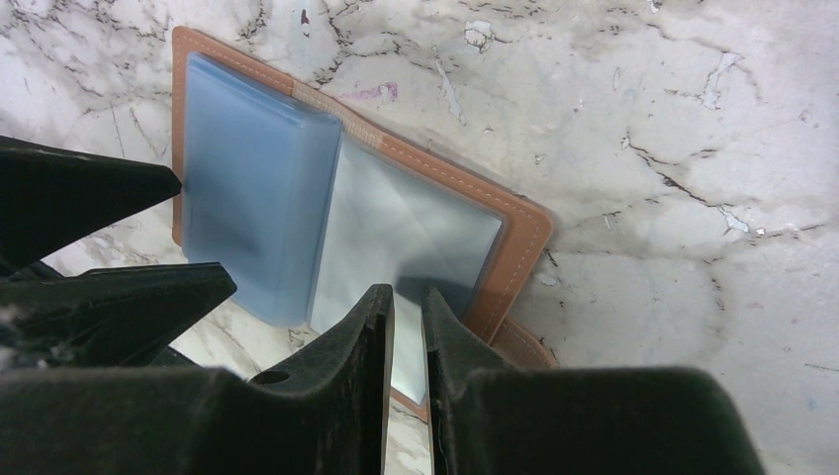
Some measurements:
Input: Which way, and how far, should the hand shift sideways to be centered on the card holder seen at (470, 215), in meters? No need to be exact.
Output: right by 0.02
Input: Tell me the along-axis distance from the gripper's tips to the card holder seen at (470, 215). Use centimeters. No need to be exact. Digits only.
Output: 1
